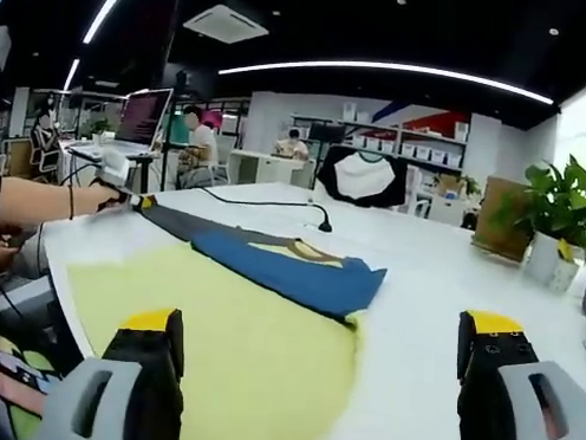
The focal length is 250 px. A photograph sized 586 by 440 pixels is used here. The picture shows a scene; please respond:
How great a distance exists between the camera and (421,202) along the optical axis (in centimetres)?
241.3

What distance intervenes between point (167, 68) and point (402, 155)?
4492 mm

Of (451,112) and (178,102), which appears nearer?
(178,102)

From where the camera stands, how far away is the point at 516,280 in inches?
16.74

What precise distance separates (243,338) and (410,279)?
330 millimetres

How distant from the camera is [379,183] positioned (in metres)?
1.185

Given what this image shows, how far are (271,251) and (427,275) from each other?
32.0 centimetres

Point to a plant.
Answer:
[566,214]

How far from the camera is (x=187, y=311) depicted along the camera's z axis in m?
0.264

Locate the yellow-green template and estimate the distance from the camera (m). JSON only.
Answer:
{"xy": [229, 344], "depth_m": 0.229}

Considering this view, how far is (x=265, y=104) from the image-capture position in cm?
615.0

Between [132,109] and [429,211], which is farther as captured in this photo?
[429,211]

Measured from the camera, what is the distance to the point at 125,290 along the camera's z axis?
263mm

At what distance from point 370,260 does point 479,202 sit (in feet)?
9.430

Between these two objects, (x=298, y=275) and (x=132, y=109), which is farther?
(x=132, y=109)

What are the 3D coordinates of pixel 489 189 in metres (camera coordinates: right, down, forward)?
(0.681, -0.094, 0.666)

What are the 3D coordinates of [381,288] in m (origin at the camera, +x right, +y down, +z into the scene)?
(0.145, 0.117, 0.391)

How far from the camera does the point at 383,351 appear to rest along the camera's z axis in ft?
0.789

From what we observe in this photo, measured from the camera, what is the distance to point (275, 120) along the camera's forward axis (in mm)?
6024

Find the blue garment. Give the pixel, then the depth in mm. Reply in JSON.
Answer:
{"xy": [294, 273], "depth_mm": 392}
